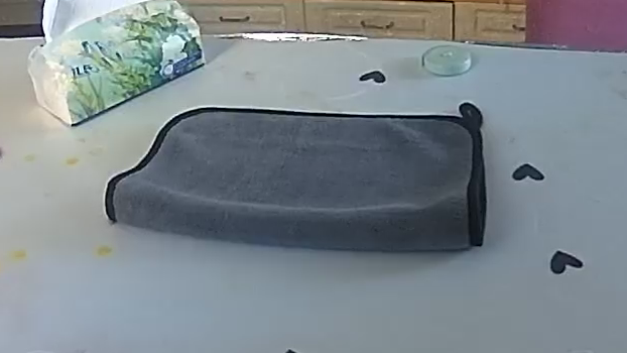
Estimate the tissue box at (125, 52)'s real width, not how big it looks in the image. I need it in inches.
3.6 inches
Please tell me how long the tissue box at (125, 52) is. I need it in inches.
7.4 inches
Which is the closer of the two, the grey towel at (231, 174) or the tissue box at (125, 52)?
the grey towel
